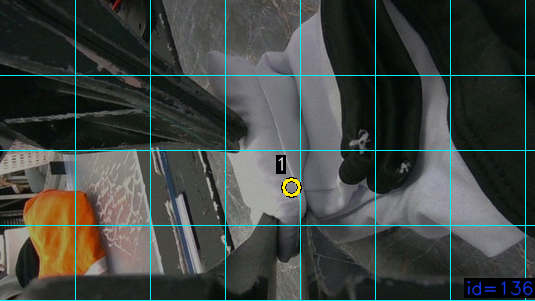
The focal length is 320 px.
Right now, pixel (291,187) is three centimetres from the gripper tips.
